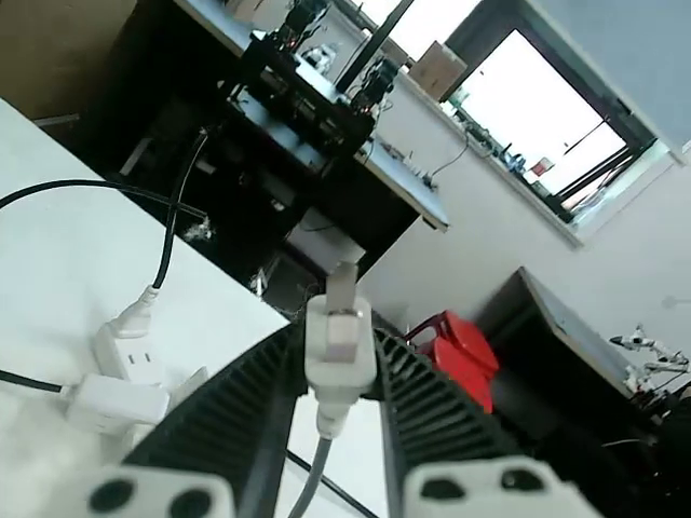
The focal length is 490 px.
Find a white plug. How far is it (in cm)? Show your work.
Position in the image: (106, 405)
Opposite edges: (110, 432), (121, 380)
Span in the image = √((121 − 110)² + (432 − 380)²) = 53 px
Actual span ≈ 3.1 cm
Distance = focal length × actual span / span in the image = 490 × 3.1 / 53 = 28.7 cm
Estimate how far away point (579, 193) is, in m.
1.903
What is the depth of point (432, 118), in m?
1.888
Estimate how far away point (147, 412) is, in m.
0.292
